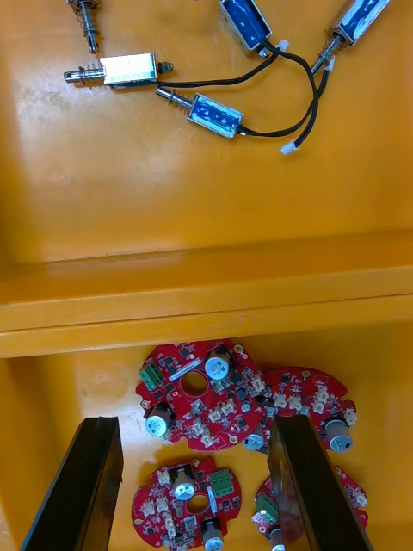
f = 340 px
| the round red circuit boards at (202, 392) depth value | 0.244 m |
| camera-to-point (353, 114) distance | 0.208 m |
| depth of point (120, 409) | 0.260 m |
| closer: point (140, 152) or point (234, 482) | point (140, 152) |
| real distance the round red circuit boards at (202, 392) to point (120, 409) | 0.068 m |
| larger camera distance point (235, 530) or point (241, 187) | point (235, 530) |
